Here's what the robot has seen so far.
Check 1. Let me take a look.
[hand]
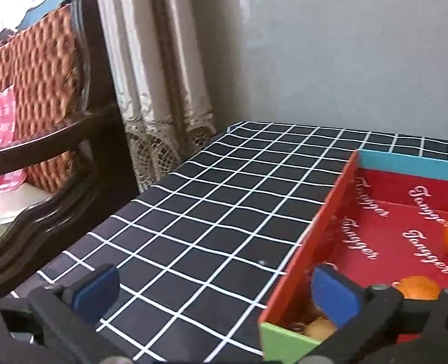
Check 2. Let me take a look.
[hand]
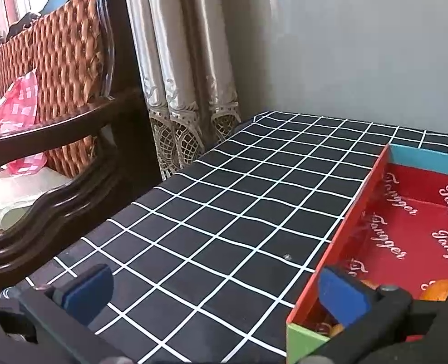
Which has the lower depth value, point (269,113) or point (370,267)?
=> Point (370,267).
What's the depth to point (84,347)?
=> About 0.063 meters.
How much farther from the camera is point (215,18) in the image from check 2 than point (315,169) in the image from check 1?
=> 0.134 meters.
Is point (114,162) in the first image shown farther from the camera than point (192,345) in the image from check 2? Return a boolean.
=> True
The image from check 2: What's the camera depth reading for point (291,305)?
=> About 0.225 meters.
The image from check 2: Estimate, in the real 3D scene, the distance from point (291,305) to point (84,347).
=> About 0.187 meters.
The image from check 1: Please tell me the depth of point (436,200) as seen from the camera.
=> About 0.295 meters.
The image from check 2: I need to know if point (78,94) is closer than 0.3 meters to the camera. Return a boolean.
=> False
